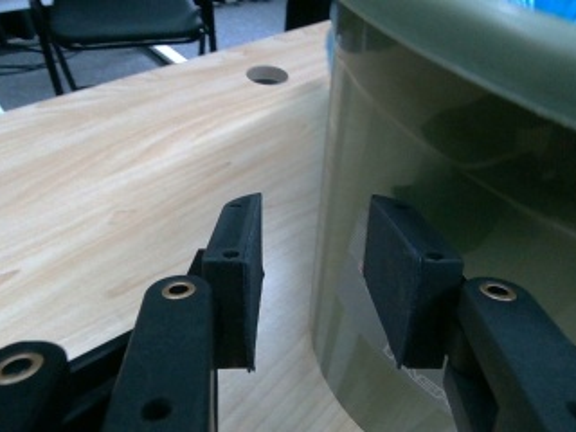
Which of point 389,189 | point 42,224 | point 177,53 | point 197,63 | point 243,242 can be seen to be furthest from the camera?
point 177,53

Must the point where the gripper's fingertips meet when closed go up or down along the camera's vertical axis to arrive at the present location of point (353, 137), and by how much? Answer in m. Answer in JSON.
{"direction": "up", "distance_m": 0.033}

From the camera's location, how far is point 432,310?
3.10 inches

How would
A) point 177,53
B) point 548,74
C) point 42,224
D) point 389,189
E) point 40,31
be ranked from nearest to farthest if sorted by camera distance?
point 548,74 → point 389,189 → point 42,224 → point 40,31 → point 177,53

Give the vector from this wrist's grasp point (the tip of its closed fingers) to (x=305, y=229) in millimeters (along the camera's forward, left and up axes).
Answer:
(180, -5, -4)

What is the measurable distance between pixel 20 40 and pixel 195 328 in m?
2.163

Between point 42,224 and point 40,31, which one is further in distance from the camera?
point 40,31

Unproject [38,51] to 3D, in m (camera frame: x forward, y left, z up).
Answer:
(1.688, 1.109, 0.733)

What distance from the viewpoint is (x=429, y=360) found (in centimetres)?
8.3

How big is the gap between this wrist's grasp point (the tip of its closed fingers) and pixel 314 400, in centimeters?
13.2

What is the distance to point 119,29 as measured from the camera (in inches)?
36.84

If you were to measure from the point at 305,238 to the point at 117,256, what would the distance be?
130 millimetres

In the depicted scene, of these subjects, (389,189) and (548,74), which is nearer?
(548,74)

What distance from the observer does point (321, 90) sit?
0.446 metres

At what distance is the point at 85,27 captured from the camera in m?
0.919

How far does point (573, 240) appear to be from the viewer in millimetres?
94

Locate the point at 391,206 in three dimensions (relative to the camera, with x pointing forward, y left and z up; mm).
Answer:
(98, -26, 2)

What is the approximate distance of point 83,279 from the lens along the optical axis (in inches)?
9.58

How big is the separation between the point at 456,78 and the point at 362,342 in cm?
12.5

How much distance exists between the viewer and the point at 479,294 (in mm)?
71

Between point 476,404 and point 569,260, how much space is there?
3.8cm

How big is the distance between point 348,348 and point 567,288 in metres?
0.112

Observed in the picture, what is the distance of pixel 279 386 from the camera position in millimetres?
211

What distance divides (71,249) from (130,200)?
2.23 inches

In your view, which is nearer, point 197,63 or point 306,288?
point 306,288

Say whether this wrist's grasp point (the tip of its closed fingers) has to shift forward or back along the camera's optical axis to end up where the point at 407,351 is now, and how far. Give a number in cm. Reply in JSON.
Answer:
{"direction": "back", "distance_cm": 3.0}

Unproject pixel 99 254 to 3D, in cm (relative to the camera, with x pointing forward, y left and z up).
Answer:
(25.8, 12.6, -2.6)
